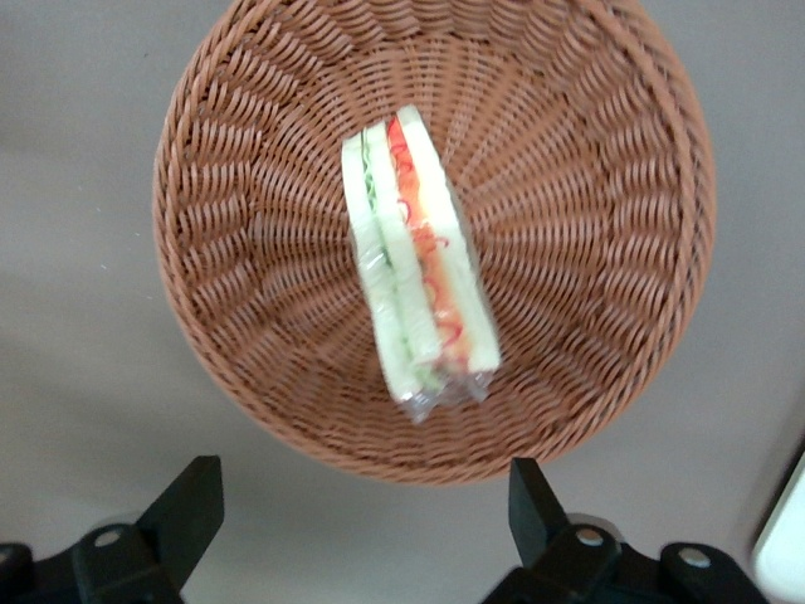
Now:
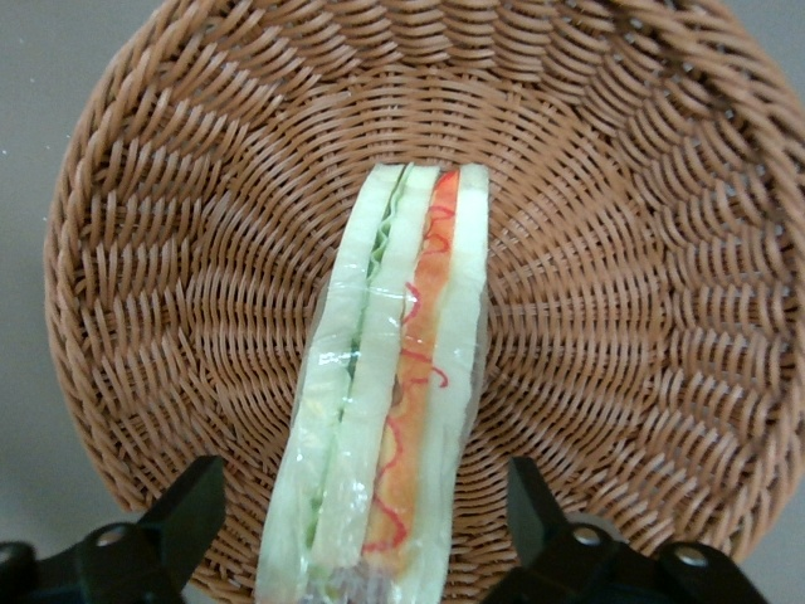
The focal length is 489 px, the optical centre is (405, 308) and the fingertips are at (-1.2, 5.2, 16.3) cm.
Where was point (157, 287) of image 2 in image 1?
[245, 299]
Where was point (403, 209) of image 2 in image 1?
[374, 158]
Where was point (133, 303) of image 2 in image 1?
[237, 316]
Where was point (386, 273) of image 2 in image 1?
[382, 201]
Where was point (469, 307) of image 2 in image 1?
[441, 192]
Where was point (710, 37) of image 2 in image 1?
out of view
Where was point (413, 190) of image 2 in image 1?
[374, 143]
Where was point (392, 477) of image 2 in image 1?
[440, 306]
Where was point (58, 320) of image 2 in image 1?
[199, 343]
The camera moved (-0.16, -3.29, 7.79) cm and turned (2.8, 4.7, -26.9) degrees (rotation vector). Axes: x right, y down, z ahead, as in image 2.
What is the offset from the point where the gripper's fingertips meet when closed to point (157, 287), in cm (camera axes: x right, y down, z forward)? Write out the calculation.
Same point in image 1: (245, 299)
Lens distortion: small
Without the rotation = (245, 299) rotated by (-2.8, -4.7, 26.9) degrees = (218, 239)
Parallax in x = 218 - 157 = 61 px
Pixels from centre = 218 - 405 = -187 px
Depth = (focal length · move right - pixels from centre · move ahead) / parallax = (489 · (-0.16) - (-187) · 7.79) / 61 = (-78.24 - (-1456.73)) / 61 = 1378.49 / 61 = 22.6 cm
Right of the camera = (x - centre x) · depth / focal length = (157 - 405) · 22.6 / 489 = -11.5 cm
Down from the camera = (y - centre y) · depth / focal length = (287 - 308) · 22.6 / 489 = -1.0 cm
From the fingertips = (right, down, depth) - fingertips = (-11.5, -1.0, 22.6) - (-1.2, 5.2, 16.3) = (-10.3, -6.2, 6.3) cm
Between the fingers? no
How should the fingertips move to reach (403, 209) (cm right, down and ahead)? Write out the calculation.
Same point in image 1: (374, 158)
Lens distortion: small
Without the rotation = (374, 158) rotated by (-2.8, -4.7, 26.9) degrees = (401, 176)
Parallax in y = 176 - 209 = -33 px
Pixels from centre = 176 - 308 = -132 px
Depth = (focal length · move down - pixels from centre · move ahead) / parallax = (489 · (-3.29) - (-132) · 7.79) / (-33) = (-1608.81 - (-1028.28)) / (-33) = -580.53 / (-33) = 17.6 cm
Right of the camera = (x - centre x) · depth / focal length = (403 - 405) · 17.6 / 489 = -0.1 cm
Down from the camera = (y - centre y) · depth / focal length = (209 - 308) · 17.6 / 489 = -3.6 cm
From the fingertips = (right, down, depth) - fingertips = (-0.1, -3.6, 17.6) - (-1.2, 5.2, 16.3) = (1.1, -8.8, 1.3) cm
Between the fingers? no
